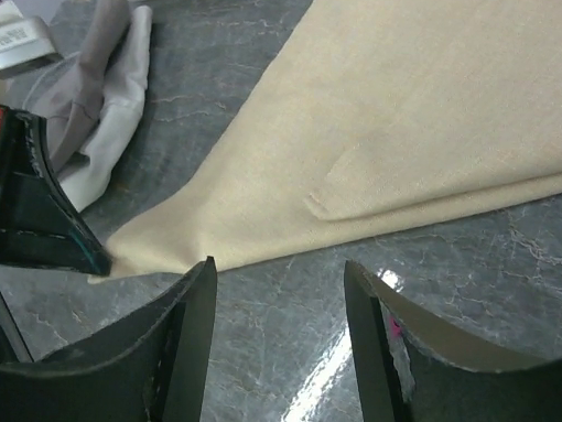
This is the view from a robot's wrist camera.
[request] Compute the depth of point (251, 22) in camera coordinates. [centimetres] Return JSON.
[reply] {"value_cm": 38.6}
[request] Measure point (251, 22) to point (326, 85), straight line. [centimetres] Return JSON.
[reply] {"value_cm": 11.8}
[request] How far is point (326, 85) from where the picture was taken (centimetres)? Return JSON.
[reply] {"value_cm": 31.9}
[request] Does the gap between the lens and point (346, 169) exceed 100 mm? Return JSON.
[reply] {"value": true}
